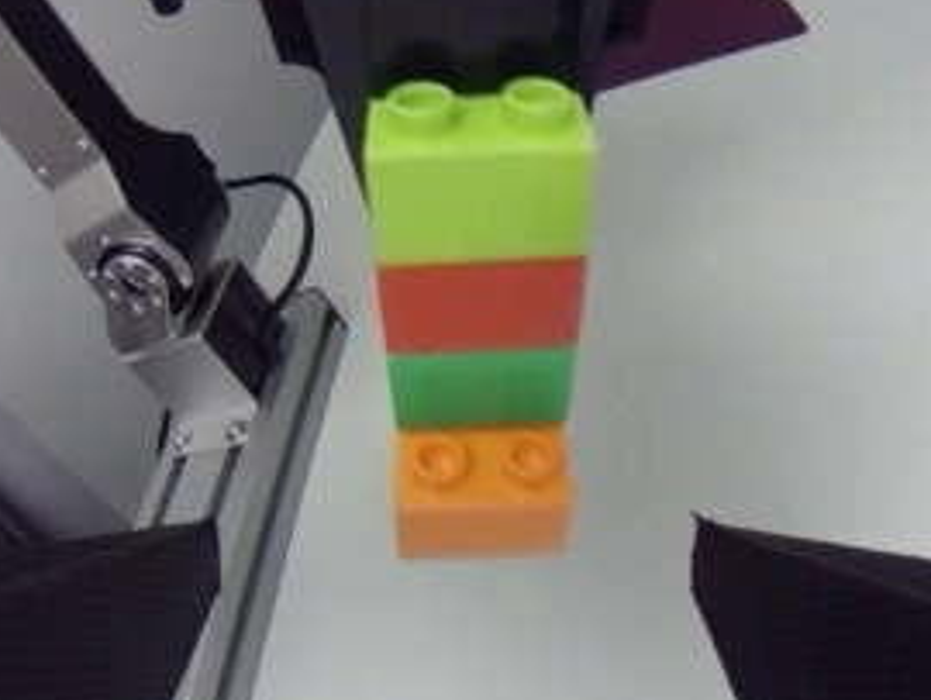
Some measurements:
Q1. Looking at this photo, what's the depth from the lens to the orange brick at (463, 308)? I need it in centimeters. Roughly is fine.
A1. 12 centimeters

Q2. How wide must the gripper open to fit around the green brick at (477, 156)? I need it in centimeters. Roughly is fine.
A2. 3 centimeters

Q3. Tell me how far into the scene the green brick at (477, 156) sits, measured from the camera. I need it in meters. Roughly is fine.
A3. 0.10 meters

